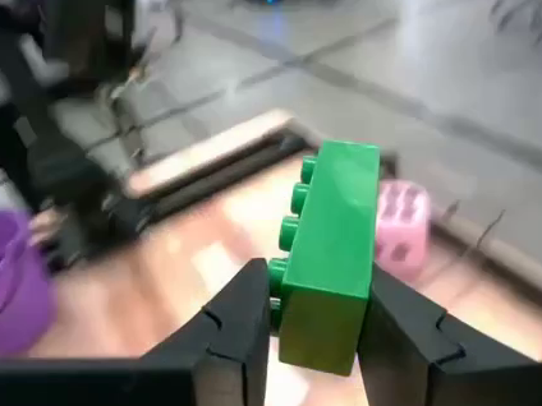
I'm wondering how far the spot at pixel (400, 294) is from the spot at pixel (399, 119). Use m.
2.637 m.
camera distance: the spot at pixel (400, 294) less than the spot at pixel (393, 215)?
Yes.
So how far away from us is the spot at pixel (46, 240) in this picture (m)?
0.648 m.
Is it the case that the spot at pixel (22, 106) lies farther from the camera than the spot at pixel (161, 183)?
No.
Where along the depth axis is the spot at pixel (399, 119), counting from the camera (m)?
2.551 m.
The spot at pixel (527, 27): less than 2 m from camera?
No.
Estimate, in the real 3D scene, the distance from the spot at pixel (46, 240) to the spot at pixel (161, 183). Use m.
0.202 m.
